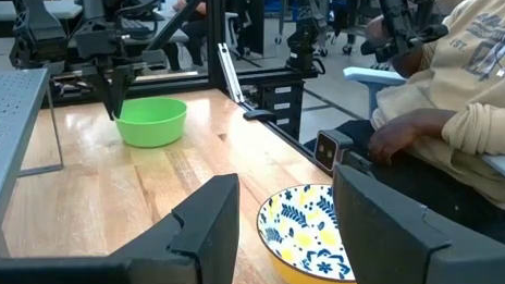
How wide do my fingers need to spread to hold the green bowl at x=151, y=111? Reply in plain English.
10.1 centimetres

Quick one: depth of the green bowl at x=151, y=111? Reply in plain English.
Close to 60.5 centimetres.

